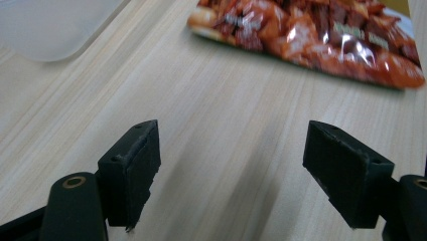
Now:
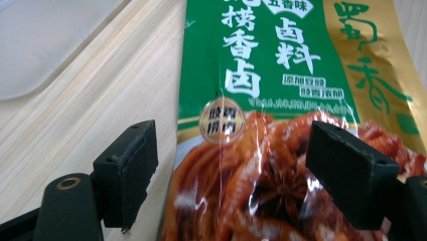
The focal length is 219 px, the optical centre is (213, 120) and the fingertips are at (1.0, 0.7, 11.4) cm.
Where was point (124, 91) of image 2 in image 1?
[148, 56]
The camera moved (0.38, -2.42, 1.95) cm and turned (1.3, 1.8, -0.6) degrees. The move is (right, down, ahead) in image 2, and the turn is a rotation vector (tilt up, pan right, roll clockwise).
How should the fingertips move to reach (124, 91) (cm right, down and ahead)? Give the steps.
Match in image 1: (148, 56)
Lens distortion: small
Corrected for the turn = (148, 56) rotated by (-1.3, -1.8, 0.6) degrees = (142, 60)
Shift in y = 60 - 91 = -31 px
Pixels from centre = 60 - 120 = -60 px
Depth = (focal length * move down - pixels from centre * move ahead) / shift = (219 * (-2.42) - (-60) * 1.95) / (-31) = (-529.98 - (-117)) / (-31) = -412.98 / (-31) = 13.3 cm
Right of the camera = (x - centre x) * depth / focal length = (124 - 213) * 13.3 / 219 = -5.4 cm
Down from the camera = (y - centre y) * depth / focal length = (91 - 120) * 13.3 / 219 = -1.8 cm
From the fingertips = (right, down, depth) - fingertips = (-5.4, -1.8, 13.3) - (1.0, 0.7, 11.4) = (-6.4, -2.5, 1.9) cm
Would the fingertips close on that exact spot? no
